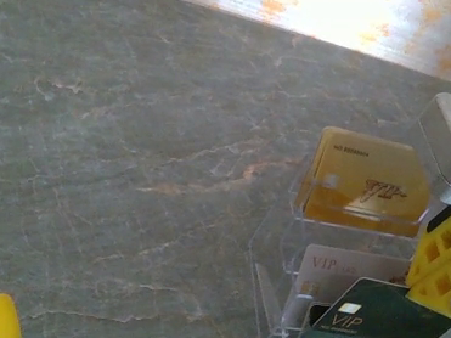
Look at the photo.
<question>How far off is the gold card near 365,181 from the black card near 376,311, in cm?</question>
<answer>Straight-line distance, the black card near 376,311 to the gold card near 365,181: 7.8 cm.</answer>
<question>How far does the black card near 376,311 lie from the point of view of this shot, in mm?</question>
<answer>In this image, the depth of the black card near 376,311 is roughly 269 mm.</answer>
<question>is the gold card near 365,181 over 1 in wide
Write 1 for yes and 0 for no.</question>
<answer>1</answer>
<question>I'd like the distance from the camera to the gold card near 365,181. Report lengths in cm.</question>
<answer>The gold card near 365,181 is at a depth of 30.1 cm.</answer>
